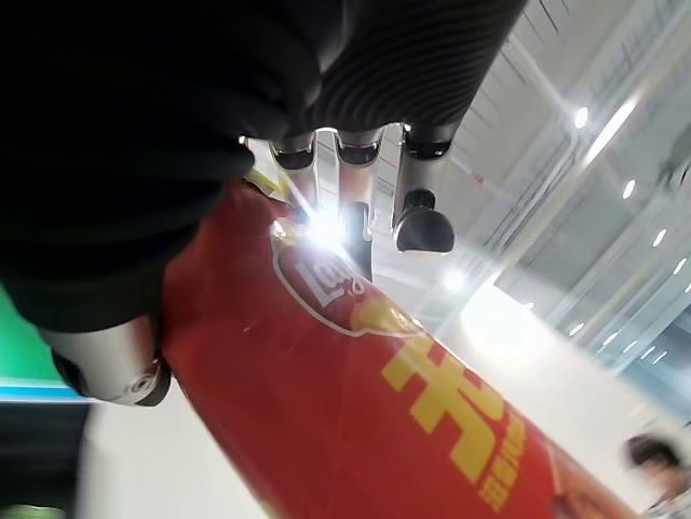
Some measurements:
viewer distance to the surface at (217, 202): 0.089 metres
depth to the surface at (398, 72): 0.101 metres
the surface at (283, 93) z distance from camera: 0.077 metres
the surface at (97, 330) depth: 0.093 metres
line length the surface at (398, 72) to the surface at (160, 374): 0.138 metres
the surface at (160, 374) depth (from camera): 0.128 metres
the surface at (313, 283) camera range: 0.119 metres
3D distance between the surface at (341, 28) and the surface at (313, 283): 0.075 metres
